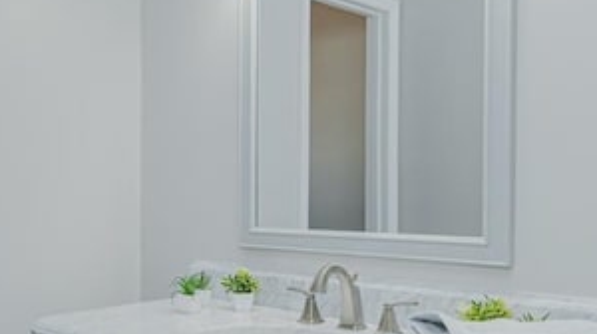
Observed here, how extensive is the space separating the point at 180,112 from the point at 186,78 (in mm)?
102

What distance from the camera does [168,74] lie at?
2.13 metres

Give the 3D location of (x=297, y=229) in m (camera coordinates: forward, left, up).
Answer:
(1.81, 0.01, -0.16)

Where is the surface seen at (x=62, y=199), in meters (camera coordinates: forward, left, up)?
(1.97, 0.69, -0.09)

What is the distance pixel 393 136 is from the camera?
5.41 feet

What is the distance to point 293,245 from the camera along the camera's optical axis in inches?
71.0

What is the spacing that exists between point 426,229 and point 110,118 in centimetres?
106

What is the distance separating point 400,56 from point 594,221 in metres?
0.54

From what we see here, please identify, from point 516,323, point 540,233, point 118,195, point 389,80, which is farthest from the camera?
point 118,195

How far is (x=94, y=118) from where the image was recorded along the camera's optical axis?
208 cm

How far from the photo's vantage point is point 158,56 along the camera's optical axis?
2.16m

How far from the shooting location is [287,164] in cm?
184

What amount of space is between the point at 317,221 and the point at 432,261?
1.09ft

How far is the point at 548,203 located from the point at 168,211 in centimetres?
112

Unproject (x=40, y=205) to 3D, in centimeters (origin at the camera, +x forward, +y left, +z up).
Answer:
(192, 74, -11)

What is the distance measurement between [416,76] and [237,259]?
694 mm

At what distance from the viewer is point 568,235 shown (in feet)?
4.48

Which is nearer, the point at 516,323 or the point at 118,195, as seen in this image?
the point at 516,323

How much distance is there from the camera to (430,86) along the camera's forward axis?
1.58 meters

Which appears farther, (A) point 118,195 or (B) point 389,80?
(A) point 118,195

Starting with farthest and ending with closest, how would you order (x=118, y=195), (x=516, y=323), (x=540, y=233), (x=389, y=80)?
(x=118, y=195) > (x=389, y=80) > (x=540, y=233) > (x=516, y=323)

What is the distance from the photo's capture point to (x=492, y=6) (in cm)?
148

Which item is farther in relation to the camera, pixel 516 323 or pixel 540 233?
pixel 540 233
